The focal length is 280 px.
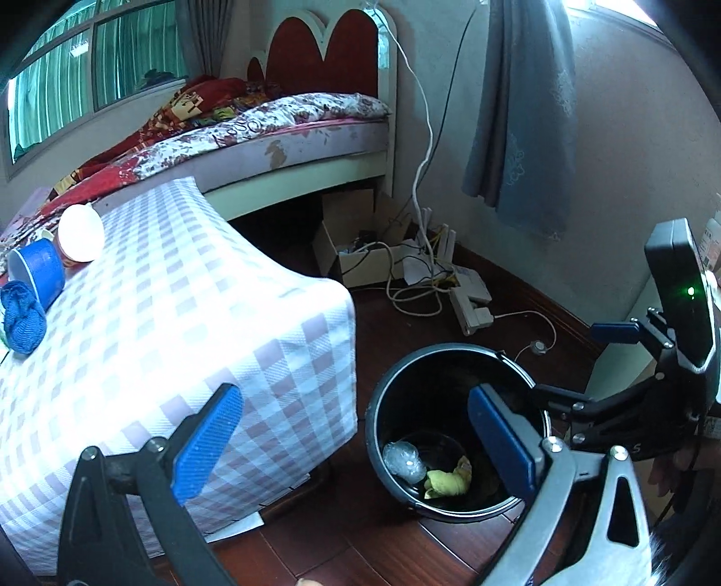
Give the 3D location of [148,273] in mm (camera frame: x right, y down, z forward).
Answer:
(-163, -27, 176)

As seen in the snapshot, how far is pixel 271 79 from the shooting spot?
45.31 inches

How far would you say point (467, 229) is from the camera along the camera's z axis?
2.736 feet

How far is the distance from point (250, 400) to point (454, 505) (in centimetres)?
41.6

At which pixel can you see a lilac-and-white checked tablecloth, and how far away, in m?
[180,315], 0.138 m

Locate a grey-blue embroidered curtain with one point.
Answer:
(527, 135)

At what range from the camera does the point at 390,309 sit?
0.776 metres

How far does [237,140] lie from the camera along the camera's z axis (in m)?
0.544

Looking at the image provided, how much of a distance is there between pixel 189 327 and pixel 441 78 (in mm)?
930

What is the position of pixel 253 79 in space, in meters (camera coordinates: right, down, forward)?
(-0.638, -1.471, 1.236)

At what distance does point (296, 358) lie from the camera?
0.500 ft

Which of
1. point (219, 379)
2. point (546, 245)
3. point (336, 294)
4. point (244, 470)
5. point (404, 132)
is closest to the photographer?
point (219, 379)

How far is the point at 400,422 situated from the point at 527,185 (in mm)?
536

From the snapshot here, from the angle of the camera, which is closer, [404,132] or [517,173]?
[517,173]

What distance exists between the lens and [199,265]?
0.173 metres

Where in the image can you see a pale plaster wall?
(631, 189)

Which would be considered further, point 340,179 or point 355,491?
point 340,179

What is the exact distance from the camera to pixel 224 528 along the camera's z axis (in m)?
0.275

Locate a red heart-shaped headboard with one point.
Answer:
(325, 49)

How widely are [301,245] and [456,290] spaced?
59.4cm

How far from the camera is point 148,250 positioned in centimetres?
20.6
